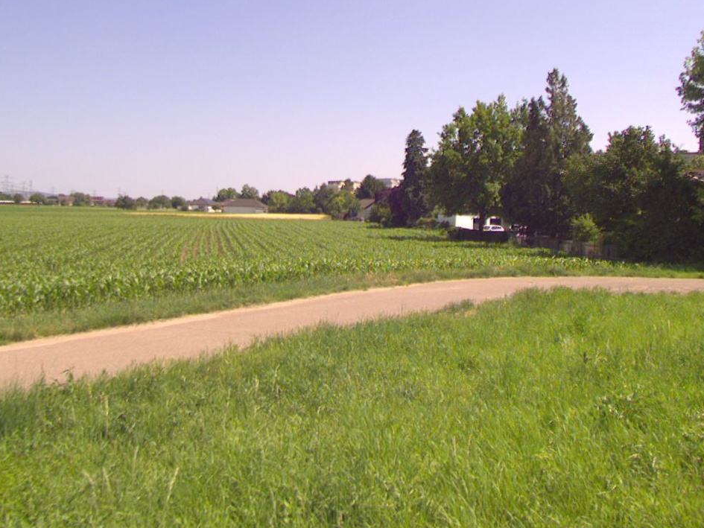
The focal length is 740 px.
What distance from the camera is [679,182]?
131 feet

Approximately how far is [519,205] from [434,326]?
157 ft

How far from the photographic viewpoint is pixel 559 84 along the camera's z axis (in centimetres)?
5767

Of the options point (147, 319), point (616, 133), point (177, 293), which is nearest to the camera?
point (147, 319)

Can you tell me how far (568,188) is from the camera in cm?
5578

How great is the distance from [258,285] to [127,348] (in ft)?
21.4

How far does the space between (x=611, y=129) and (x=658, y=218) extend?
913 centimetres

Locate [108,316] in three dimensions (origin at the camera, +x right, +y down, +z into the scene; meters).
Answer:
(-4.12, 0.84, 12.38)

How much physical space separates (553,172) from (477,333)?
159 ft

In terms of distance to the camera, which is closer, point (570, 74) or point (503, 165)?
point (570, 74)

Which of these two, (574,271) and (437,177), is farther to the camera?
(437,177)

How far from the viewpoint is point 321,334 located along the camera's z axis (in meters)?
10.1

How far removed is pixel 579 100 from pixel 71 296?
51.0 metres

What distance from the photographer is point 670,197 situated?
39823 millimetres

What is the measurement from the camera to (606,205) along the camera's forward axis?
44616 millimetres

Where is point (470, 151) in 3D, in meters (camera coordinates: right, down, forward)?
(11.72, -10.76, 73.46)

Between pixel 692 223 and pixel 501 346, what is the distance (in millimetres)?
34748

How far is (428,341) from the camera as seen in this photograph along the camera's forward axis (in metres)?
9.38

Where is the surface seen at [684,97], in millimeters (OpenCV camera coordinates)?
(15741, -7648, 35506)

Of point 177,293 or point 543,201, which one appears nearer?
point 177,293

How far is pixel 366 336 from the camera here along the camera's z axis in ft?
31.6

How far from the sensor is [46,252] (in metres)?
38.1

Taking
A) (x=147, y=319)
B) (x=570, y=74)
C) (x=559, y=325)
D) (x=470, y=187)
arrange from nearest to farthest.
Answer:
(x=559, y=325), (x=147, y=319), (x=570, y=74), (x=470, y=187)
